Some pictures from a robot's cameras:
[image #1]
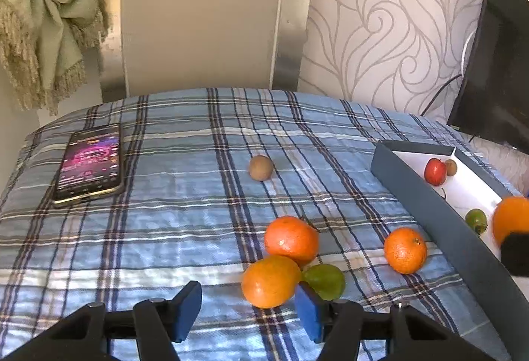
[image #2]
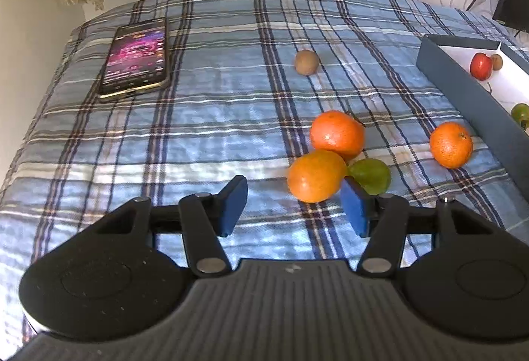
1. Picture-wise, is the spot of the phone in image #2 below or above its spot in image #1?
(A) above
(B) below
(A) above
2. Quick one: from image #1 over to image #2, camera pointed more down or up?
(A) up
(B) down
(B) down
